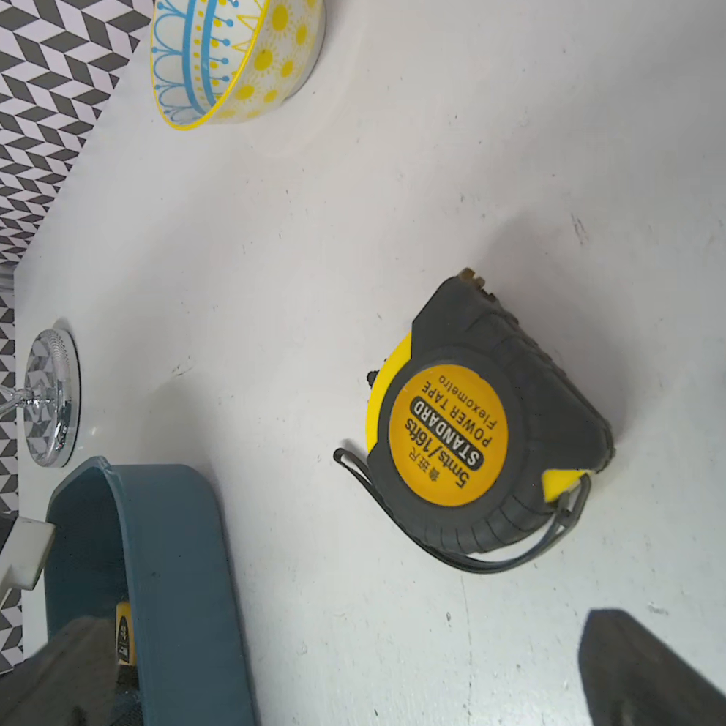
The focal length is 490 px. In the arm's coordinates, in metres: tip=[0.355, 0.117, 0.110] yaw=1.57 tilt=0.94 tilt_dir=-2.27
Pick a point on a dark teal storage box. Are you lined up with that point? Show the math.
Dark teal storage box: at (140, 537)
Spot straight below the gripper: (486, 552)
Error right in the image ~ -0.174 m
Error up in the image ~ -0.027 m, after correcting for the viewing angle (in raw pixels, the point is above the landing spot)
Image right, in the arm's axes = (cos(yaw), sin(yaw)) = (cos(1.57), sin(1.57)) = (0.001, 1.000)
Image up, in the arm's axes = (-sin(yaw), cos(yaw)) = (-1.000, 0.001)
Move = error right * image right + error up * image up = -0.174 * (0.001, 1.000) + (-0.027) * (-1.000, 0.001) = (0.027, -0.174) m
New position = tip + move = (0.355, 0.117) + (0.027, -0.174) = (0.382, -0.057) m
Distance to move = sqrt(0.027**2 + (-0.174)**2) = 0.176 m
Lined up (within 0.02 m)? 0.176 >= 0.02, so no
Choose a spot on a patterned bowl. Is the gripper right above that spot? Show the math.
Patterned bowl: at (237, 22)
Spot straight below the gripper: (486, 552)
Error right in the image ~ -0.149 m
Error up in the image ~ 0.239 m
Image right, in the arm's axes = (cos(yaw), sin(yaw)) = (cos(1.57), sin(1.57)) = (0.001, 1.000)
Image up, in the arm's axes = (-sin(yaw), cos(yaw)) = (-1.000, 0.001)
Move = error right * image right + error up * image up = -0.149 * (0.001, 1.000) + 0.239 * (-1.000, 0.001) = (-0.239, -0.149) m
New position = tip + move = (0.355, 0.117) + (-0.239, -0.149) = (0.116, -0.032) m
Distance to move = sqrt((-0.239)**2 + (-0.149)**2) = 0.282 m
Lined up (within 0.02 m)? 0.282 >= 0.02, so no
